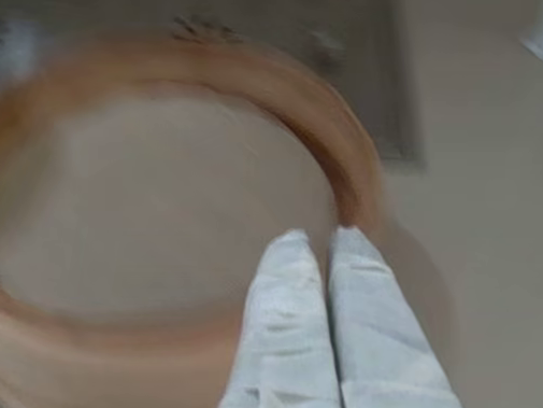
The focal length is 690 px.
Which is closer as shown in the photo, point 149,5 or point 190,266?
point 190,266

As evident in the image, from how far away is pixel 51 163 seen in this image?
49.5 cm

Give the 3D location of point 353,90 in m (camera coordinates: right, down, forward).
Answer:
(0.083, -0.115, 0.737)

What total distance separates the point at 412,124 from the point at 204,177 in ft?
0.949

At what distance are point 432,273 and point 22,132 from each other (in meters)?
0.333

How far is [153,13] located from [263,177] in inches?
17.26

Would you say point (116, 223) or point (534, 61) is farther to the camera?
point (534, 61)

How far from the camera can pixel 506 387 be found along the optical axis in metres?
0.492

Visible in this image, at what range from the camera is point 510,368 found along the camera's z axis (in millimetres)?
502

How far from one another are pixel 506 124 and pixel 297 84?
286 mm

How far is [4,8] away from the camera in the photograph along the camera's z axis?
857 mm

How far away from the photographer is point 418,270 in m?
0.566

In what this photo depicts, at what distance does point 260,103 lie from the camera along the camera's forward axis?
0.530 metres

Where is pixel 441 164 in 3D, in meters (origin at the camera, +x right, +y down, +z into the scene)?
(0.156, -0.036, 0.657)

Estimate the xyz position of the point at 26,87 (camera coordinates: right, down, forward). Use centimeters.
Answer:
(-17.3, -8.0, 49.8)

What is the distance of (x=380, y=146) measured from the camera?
675 millimetres

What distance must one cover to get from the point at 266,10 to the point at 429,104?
0.814ft

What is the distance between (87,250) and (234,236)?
3.69 inches

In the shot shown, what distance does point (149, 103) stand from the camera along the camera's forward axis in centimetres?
53.7

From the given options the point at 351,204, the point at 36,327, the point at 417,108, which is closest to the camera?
the point at 36,327

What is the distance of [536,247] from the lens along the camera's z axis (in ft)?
1.922

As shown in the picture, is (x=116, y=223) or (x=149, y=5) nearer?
(x=116, y=223)

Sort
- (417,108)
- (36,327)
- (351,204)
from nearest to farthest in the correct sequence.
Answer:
(36,327) < (351,204) < (417,108)
